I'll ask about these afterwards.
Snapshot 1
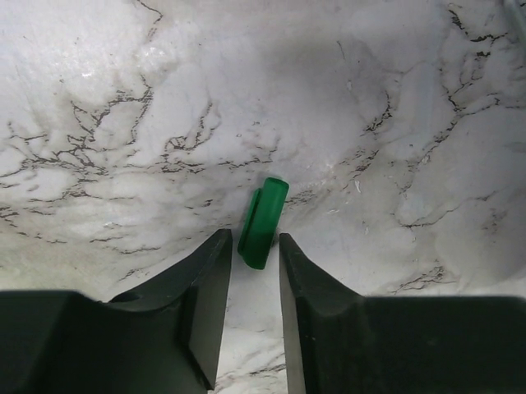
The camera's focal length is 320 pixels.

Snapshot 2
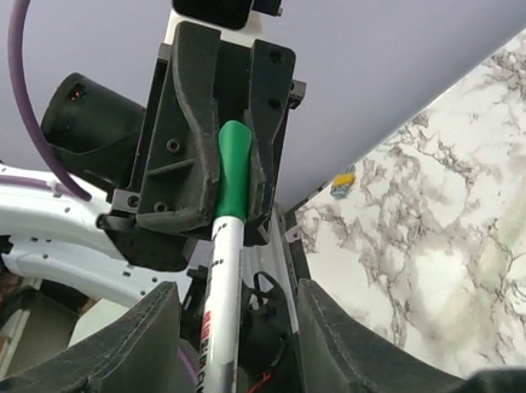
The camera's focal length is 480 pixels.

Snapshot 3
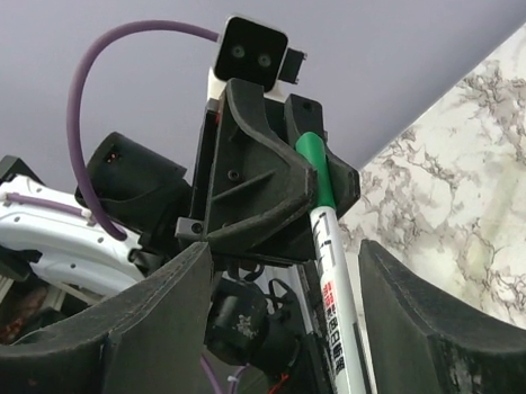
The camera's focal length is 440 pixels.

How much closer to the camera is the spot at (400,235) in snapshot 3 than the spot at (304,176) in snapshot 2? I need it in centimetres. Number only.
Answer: 21.8
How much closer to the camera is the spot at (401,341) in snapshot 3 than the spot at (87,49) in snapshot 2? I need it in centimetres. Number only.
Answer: 55.1
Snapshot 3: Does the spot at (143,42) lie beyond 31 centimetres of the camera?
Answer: Yes
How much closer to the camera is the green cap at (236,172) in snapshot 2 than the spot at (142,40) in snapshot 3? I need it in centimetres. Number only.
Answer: 48.0
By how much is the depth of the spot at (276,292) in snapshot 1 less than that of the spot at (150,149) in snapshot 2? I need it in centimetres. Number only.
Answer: 5.3
